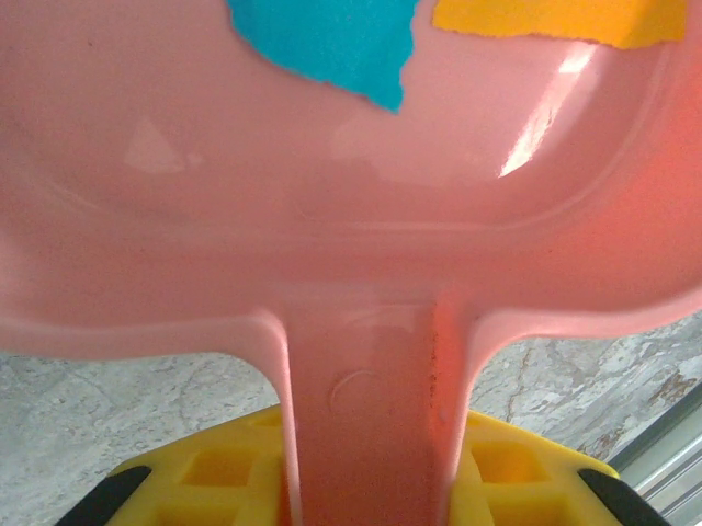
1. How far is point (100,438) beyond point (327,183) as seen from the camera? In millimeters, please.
41
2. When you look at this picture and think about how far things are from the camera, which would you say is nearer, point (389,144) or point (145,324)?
point (145,324)
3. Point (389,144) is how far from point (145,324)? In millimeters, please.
54
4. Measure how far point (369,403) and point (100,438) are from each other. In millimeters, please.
103
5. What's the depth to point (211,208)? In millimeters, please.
81
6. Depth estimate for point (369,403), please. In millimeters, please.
62
